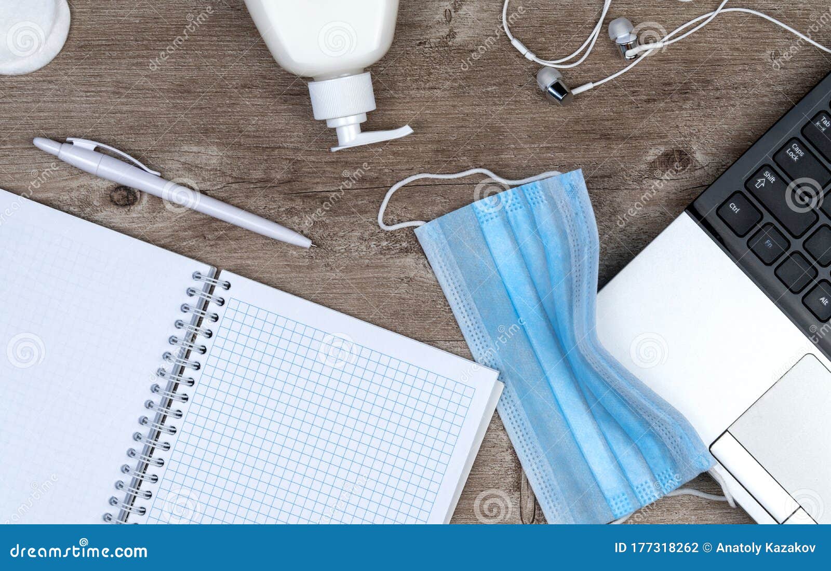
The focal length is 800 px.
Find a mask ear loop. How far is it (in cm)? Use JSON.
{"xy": [446, 177], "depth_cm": 37.6}
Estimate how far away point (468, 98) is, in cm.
37.6
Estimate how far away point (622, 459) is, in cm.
37.4
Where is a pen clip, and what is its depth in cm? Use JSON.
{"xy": [113, 149], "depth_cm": 37.5}
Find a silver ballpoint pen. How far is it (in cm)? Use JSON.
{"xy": [161, 187], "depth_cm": 37.2}
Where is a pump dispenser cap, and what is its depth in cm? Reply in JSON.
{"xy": [349, 109], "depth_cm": 34.8}
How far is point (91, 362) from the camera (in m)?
0.38
